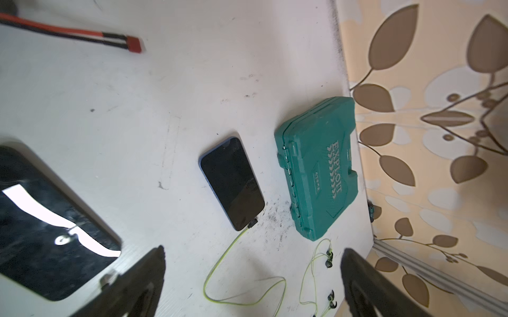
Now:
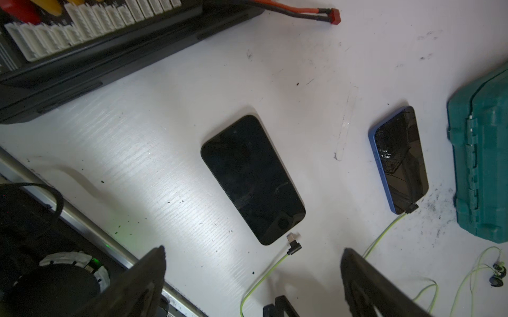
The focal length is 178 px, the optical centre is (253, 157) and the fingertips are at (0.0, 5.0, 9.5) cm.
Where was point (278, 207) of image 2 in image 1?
[72, 251]
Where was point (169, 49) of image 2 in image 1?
out of view
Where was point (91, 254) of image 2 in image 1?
out of view
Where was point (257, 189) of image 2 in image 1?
[28, 239]
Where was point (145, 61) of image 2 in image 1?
out of view
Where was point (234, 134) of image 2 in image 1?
out of view
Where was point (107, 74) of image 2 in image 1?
out of view
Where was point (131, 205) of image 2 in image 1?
out of view
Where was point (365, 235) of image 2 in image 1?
[209, 255]
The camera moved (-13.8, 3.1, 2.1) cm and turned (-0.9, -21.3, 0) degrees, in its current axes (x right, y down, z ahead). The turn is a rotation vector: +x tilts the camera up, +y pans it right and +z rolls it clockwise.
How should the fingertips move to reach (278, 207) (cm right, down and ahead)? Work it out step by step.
In image 1: (72, 251)
Lens distortion: small
With the camera's turn undone = (72, 251) rotated by (0.9, 21.3, 0) degrees = (174, 226)
Disparity in x = 174 - 278 = -104 px
Pixels from centre = 174 - 253 = -79 px
Depth = (focal length · move right - pixels from centre · move ahead) / disparity = (178 · (-13.8) - (-79) · 2.1) / (-104) = (-2456.4 - (-165.9)) / (-104) = -2290.5 / (-104) = 22.0 cm
Right of the camera ≈ 3.1 cm
Down from the camera ≈ 5.8 cm
From the fingertips = (right, down, depth) - fingertips = (3.1, 5.8, 22.0) - (0.0, 5.0, 9.5) = (3.1, 0.8, 12.5) cm
If I closed now, would that point be between the fingertips? no
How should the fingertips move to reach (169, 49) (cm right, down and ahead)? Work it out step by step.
In image 1: out of view, so can't triangulate
Depth by eye ≈ 15.2 cm
Right of the camera ≈ -7.2 cm
Down from the camera ≈ -8.8 cm
From the fingertips = (right, down, depth) - fingertips = (-7.2, -8.8, 15.2) - (0.0, 5.0, 9.5) = (-7.2, -13.8, 5.7) cm
If I closed now, would that point be between the fingertips? no
